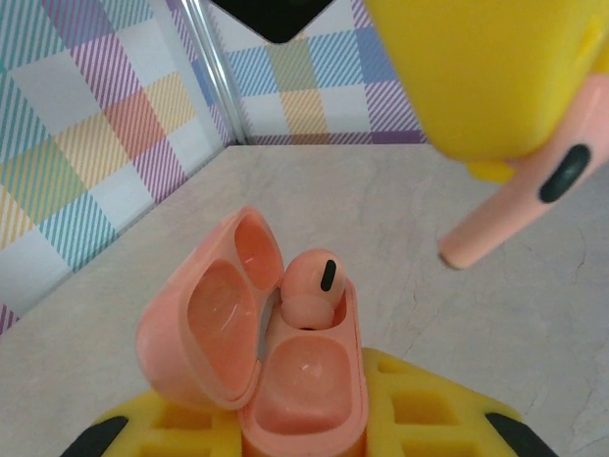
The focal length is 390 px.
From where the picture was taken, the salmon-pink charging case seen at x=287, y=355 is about 74 mm away.
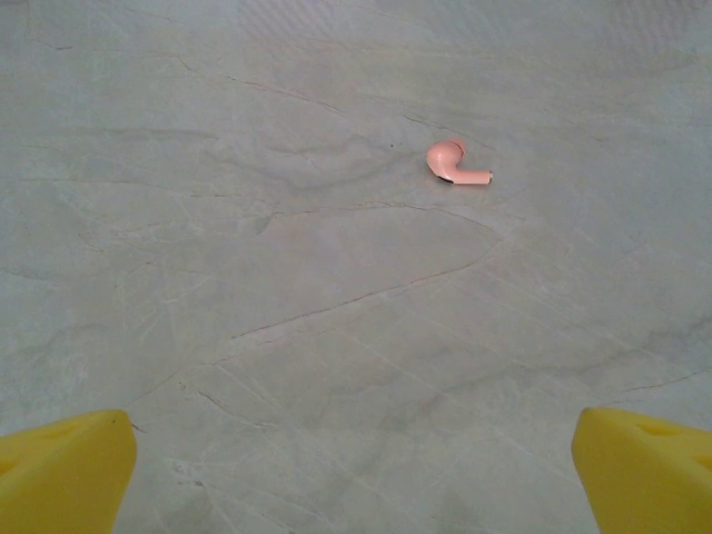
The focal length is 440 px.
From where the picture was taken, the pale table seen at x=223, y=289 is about 165 mm away.
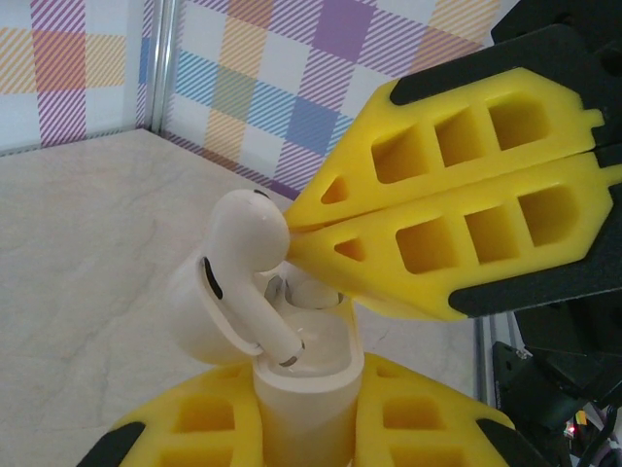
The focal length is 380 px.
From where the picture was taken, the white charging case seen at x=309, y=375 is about 66 mm away.
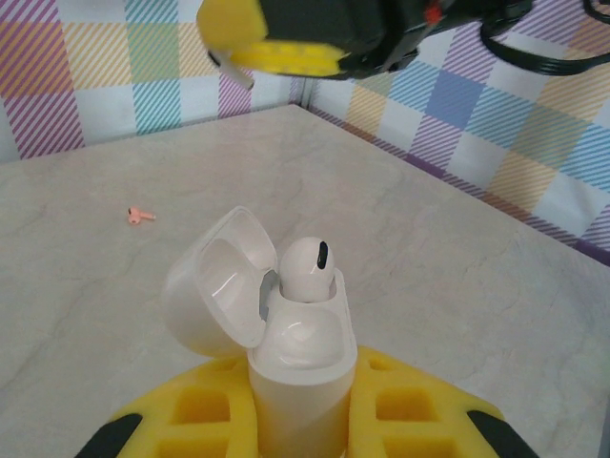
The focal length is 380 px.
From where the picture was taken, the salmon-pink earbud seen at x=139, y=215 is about 453 mm away.
